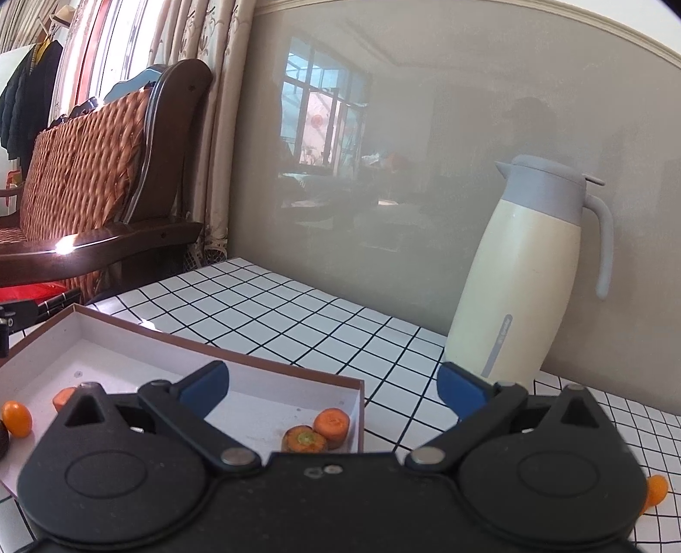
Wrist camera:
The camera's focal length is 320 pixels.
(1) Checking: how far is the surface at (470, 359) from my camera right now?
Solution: Approximately 13.5 inches.
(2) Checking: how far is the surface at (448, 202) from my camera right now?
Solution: Approximately 17.6 inches.
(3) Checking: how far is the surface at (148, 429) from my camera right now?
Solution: Approximately 2.7 inches.
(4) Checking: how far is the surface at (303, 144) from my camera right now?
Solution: Approximately 21.3 inches.
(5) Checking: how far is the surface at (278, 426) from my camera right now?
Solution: Approximately 10.0 inches.
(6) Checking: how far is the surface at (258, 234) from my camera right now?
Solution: Approximately 25.0 inches.
